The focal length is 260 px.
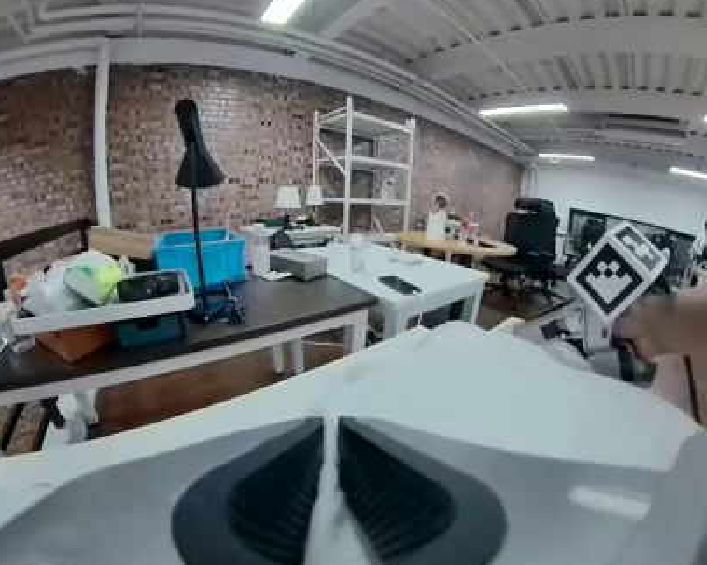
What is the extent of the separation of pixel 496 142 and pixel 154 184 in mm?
6124

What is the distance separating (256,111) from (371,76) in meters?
1.495

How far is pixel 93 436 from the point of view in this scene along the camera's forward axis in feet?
2.724

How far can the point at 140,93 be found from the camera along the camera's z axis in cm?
162.2

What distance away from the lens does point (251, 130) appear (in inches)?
92.51

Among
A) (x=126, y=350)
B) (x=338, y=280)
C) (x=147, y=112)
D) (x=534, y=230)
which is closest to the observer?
(x=126, y=350)

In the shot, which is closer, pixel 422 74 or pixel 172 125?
pixel 172 125

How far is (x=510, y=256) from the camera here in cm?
308.8

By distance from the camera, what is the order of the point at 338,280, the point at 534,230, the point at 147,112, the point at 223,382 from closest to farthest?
the point at 338,280 < the point at 223,382 < the point at 147,112 < the point at 534,230

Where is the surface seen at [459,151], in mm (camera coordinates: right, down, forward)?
(1974, -2398, 4503)

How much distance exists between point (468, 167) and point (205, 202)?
463.9 cm

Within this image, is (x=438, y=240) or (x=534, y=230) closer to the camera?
(x=438, y=240)

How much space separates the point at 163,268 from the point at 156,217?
1869mm

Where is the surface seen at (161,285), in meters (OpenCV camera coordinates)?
(-0.404, 0.006, 0.475)

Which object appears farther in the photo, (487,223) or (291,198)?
(487,223)

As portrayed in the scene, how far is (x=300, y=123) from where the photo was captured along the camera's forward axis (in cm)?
264.3

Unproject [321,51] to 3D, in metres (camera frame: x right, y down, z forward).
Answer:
(-0.263, -2.322, 2.161)

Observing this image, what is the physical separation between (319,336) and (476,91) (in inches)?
182.15

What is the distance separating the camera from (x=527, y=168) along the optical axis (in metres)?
5.858

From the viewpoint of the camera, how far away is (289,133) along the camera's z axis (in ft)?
8.544

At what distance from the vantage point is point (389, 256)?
1.262 meters

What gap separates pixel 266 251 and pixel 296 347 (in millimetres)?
737

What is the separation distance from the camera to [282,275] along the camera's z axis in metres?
0.909
